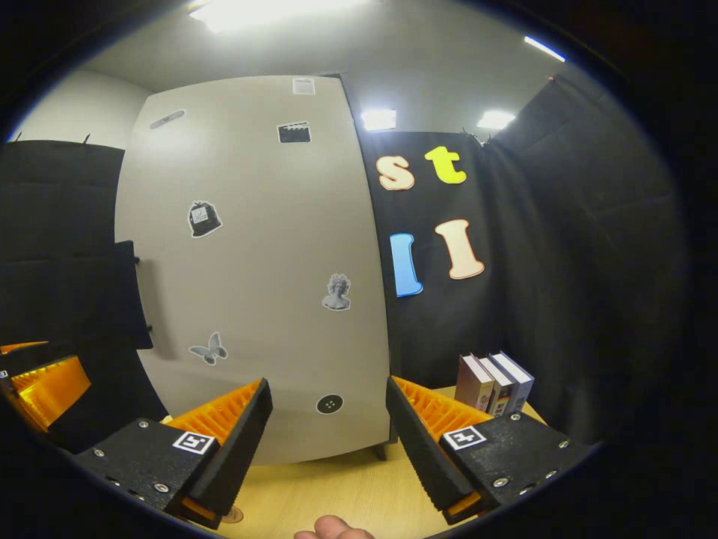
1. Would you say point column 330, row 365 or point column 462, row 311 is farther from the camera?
Point column 462, row 311.
